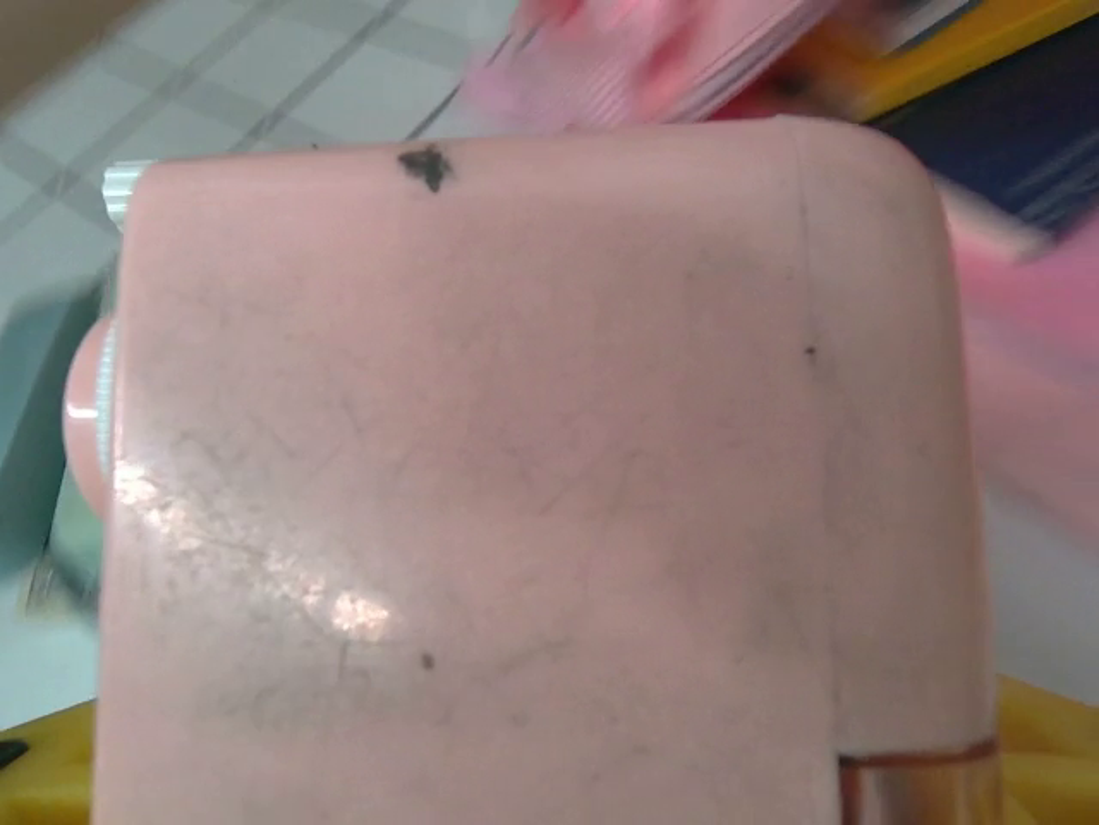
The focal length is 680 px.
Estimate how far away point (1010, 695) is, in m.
0.067
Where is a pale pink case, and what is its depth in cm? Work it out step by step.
Pixel: (517, 483)
Edge pixels: (108, 525), (973, 464)
Size in pixels = √((973 − 108)² + (525 − 464)²) = 867 px
True size ≈ 7.0 cm
Distance = focal length × true size ÷ size in pixels = 680 × 7.0 ÷ 867 = 5.5 cm
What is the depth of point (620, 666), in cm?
5.1
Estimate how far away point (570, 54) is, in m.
0.301
